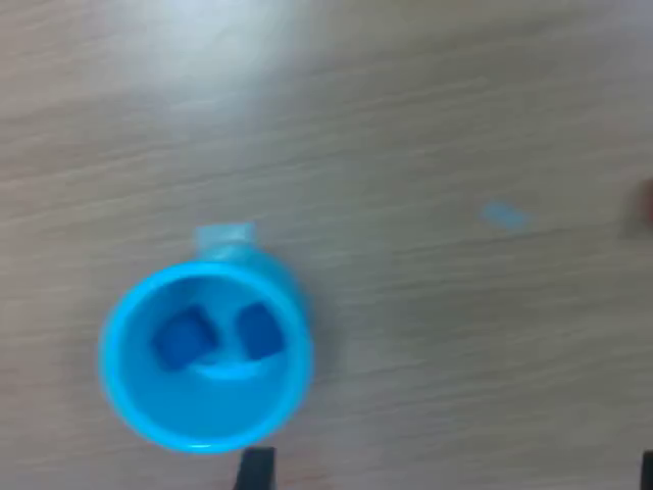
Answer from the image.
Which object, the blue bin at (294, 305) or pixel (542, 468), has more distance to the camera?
pixel (542, 468)
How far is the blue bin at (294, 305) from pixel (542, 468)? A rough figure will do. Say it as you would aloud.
twenty-one centimetres
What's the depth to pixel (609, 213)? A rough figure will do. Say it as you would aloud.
thirty-six centimetres
